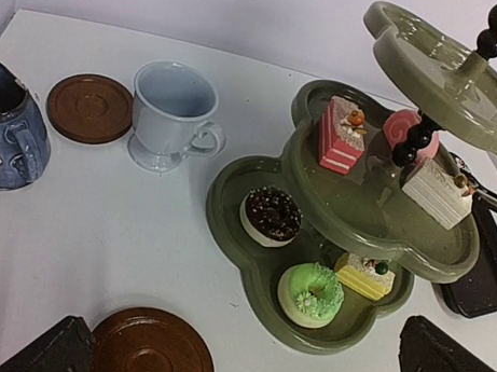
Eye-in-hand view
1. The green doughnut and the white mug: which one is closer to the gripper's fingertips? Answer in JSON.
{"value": "green doughnut"}
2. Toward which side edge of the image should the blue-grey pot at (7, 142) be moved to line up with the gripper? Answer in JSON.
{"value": "right"}
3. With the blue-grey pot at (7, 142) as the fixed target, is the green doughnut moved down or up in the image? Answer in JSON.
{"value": "up"}
